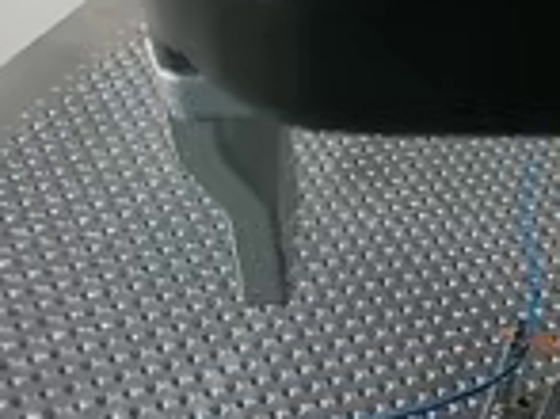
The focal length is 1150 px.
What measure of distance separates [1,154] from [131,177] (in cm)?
8.9

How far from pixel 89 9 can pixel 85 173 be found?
0.755 feet

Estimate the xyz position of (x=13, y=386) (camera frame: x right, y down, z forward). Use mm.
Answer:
(-146, 98, 659)

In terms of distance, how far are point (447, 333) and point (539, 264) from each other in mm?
102

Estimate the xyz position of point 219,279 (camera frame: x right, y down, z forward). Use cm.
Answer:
(-3.8, 4.5, 74.4)

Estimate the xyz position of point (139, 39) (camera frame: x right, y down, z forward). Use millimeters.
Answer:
(-114, -138, 966)

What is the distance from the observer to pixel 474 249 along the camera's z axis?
0.795 metres

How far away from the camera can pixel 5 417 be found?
641mm

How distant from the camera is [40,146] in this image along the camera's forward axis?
0.837m

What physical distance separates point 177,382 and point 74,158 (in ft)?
0.738

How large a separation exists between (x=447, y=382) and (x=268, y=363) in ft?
0.355

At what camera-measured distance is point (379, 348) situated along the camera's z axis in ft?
2.326

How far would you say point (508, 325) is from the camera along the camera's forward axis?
2.418ft

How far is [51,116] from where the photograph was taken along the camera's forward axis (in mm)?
867

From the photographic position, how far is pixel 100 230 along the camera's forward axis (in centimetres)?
77.1

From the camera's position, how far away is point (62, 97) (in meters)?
0.890

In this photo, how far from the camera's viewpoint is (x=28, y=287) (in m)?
0.723
